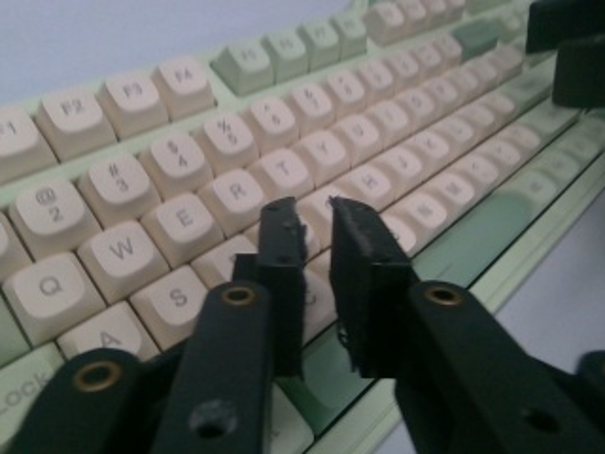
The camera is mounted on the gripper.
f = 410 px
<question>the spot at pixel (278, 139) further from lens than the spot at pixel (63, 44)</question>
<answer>no</answer>
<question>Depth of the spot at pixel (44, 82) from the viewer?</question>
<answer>16.5 cm</answer>
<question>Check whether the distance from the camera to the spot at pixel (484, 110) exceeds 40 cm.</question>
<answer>no</answer>
